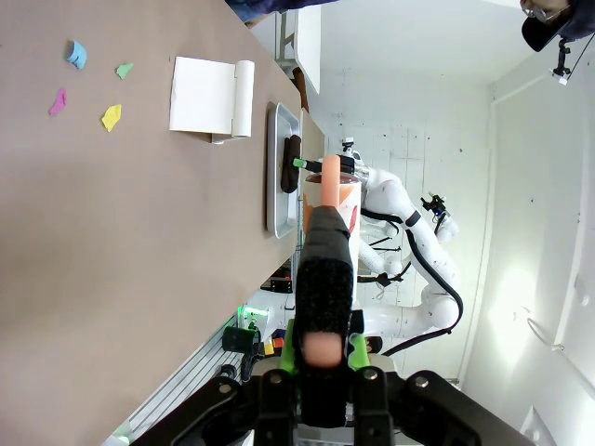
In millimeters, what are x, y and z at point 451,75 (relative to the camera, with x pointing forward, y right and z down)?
(3387, 1793, -1781)

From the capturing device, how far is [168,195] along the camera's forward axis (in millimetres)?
417

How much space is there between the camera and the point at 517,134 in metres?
2.822

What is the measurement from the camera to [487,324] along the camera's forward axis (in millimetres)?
3334

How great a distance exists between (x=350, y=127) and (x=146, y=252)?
381.7 cm

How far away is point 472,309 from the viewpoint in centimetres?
377.2

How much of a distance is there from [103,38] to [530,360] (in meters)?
3.189

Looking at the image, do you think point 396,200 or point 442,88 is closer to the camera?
point 396,200

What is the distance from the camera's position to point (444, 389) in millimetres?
84

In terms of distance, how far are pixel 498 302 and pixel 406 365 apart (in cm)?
159.1

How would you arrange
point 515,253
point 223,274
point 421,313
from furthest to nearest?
point 515,253, point 421,313, point 223,274

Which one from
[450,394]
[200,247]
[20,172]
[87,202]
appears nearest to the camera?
[450,394]

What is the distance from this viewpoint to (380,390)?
0.290 feet

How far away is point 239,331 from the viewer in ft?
3.310

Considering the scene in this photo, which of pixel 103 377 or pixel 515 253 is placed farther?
pixel 515 253

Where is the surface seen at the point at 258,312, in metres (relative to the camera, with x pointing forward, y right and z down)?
(1.100, -0.131, 0.283)

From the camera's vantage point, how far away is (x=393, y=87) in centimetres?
369.3

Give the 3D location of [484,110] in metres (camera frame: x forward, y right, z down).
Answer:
(3.458, 2.247, -1.419)

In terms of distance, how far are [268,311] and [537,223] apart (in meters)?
2.570

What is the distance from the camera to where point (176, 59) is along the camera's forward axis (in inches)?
15.24

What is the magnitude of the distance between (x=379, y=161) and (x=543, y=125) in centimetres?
197.6

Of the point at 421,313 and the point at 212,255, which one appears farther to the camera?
the point at 421,313

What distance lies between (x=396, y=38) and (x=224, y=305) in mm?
3144
